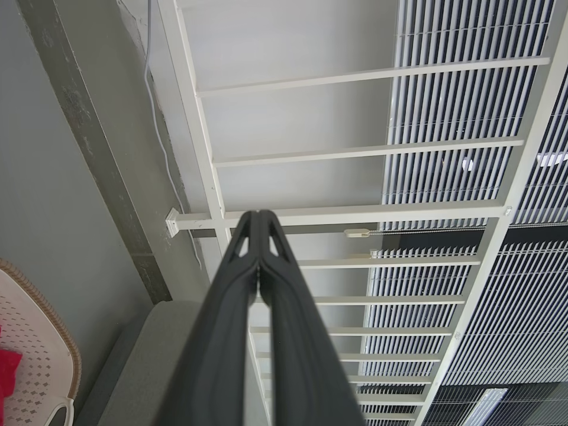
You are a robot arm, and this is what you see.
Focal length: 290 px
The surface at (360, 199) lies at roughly 44.7 inches from the camera.
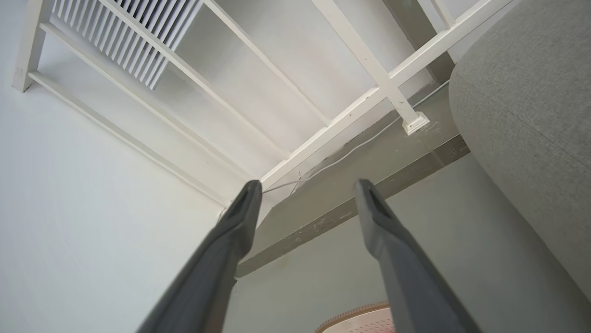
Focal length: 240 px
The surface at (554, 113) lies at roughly 7.4 inches from the camera.
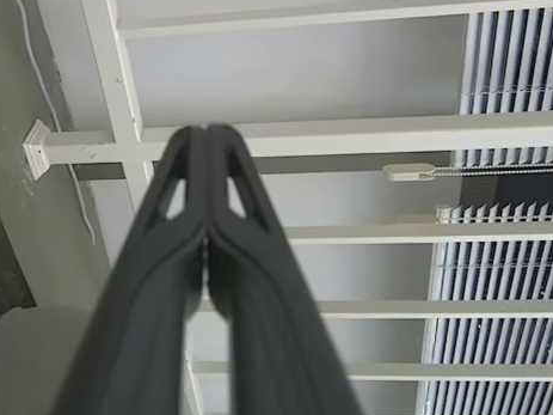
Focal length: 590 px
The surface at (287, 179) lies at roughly 45.6 inches from the camera.
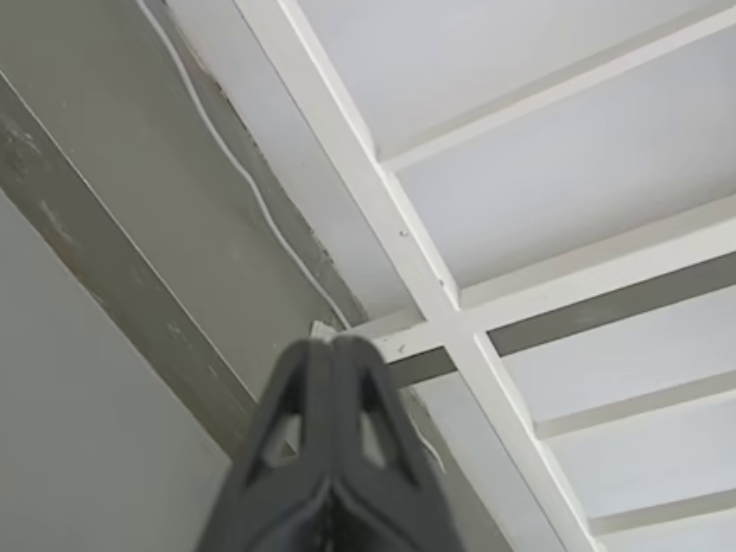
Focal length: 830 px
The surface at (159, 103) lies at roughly 32.2 inches from the camera.
